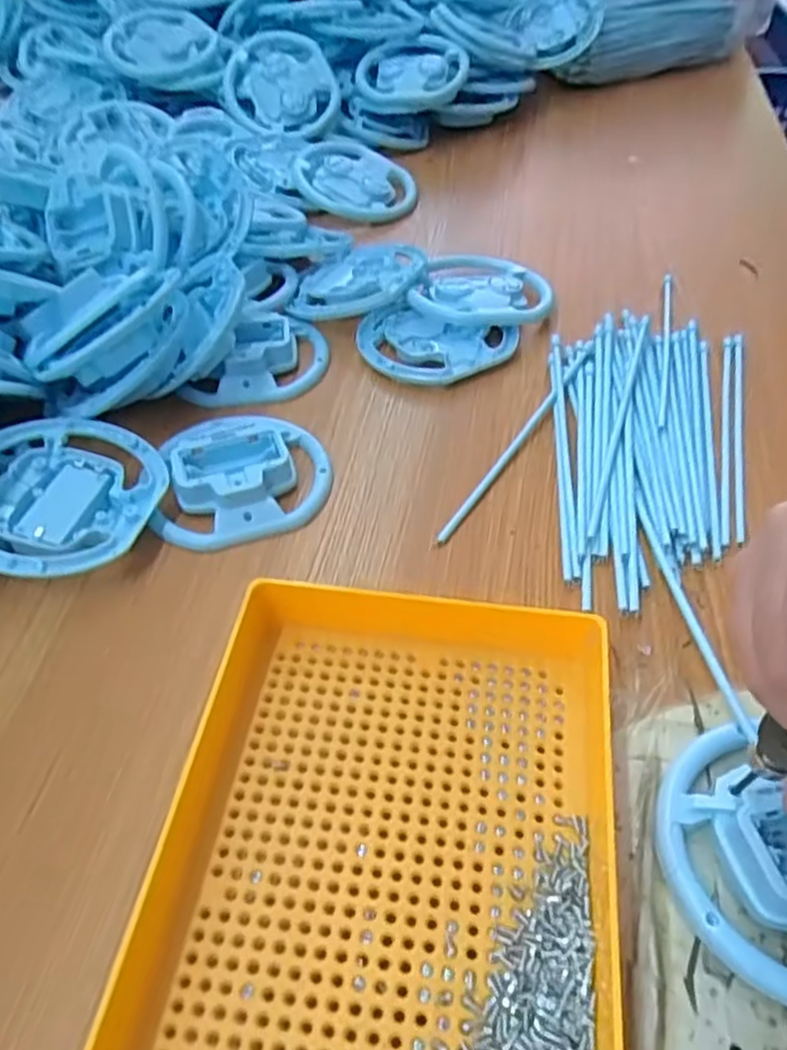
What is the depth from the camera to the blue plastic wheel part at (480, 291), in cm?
48.8
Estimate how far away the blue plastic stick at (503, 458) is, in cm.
41.0
